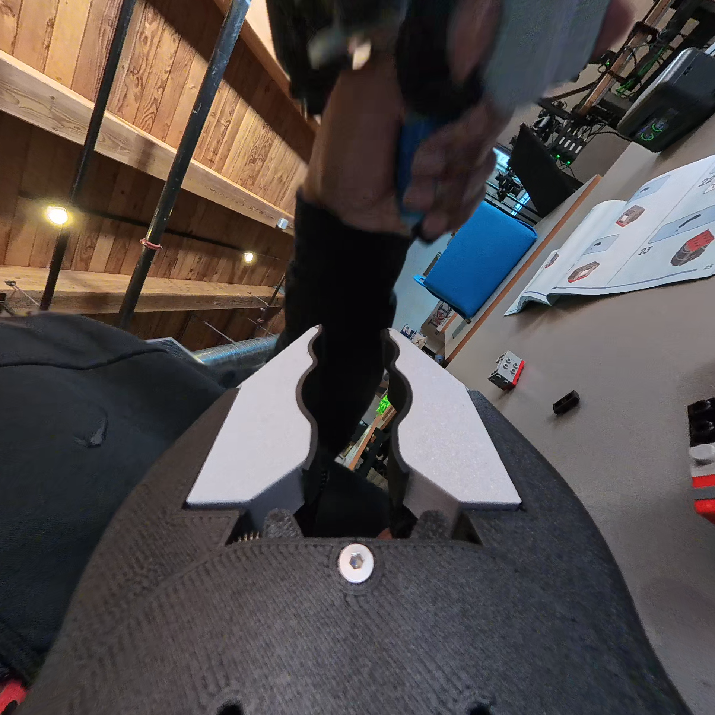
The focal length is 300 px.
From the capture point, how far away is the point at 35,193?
6.470 feet

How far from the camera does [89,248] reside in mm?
2452

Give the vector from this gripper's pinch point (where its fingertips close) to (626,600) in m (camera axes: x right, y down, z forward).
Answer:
(0.047, 0.056, -0.102)

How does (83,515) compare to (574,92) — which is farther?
(574,92)

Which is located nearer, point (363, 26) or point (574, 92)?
point (363, 26)

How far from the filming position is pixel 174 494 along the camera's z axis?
6.4 centimetres

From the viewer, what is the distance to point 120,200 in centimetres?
242.0

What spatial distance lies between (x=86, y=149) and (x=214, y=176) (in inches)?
45.47

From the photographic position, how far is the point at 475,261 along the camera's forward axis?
4.014 feet

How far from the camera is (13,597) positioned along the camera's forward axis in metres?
0.135

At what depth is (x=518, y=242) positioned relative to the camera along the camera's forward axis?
45.84 inches

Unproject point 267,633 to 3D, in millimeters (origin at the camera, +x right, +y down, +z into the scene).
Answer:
(-13, 39, 43)

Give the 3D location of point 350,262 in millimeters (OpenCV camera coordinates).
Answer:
(-5, -66, 209)

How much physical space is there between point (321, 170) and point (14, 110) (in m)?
2.397

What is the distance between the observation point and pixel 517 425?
9.00 inches

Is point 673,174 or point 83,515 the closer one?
point 83,515

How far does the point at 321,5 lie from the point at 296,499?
0.571 feet

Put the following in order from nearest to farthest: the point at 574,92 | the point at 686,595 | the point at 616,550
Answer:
1. the point at 686,595
2. the point at 616,550
3. the point at 574,92

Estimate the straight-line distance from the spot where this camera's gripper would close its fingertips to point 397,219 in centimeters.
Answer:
8.1

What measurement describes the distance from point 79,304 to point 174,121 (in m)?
1.629

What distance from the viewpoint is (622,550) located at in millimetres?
105

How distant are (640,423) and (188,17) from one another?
130.31 inches

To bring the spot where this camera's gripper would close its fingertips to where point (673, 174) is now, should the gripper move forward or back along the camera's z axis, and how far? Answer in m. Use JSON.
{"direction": "forward", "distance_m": 0.100}

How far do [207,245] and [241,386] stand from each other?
399.0 cm

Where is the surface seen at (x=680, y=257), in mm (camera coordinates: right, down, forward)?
(200, -62, 185)

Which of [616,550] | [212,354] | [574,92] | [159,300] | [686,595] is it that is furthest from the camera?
[212,354]

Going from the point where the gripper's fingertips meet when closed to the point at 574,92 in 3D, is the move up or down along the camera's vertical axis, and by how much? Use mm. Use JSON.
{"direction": "up", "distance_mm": 1947}
